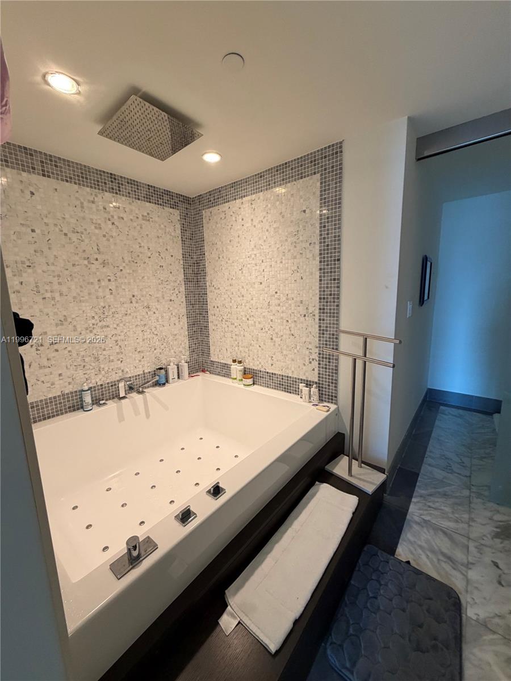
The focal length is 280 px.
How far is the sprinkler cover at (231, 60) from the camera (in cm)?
109.3
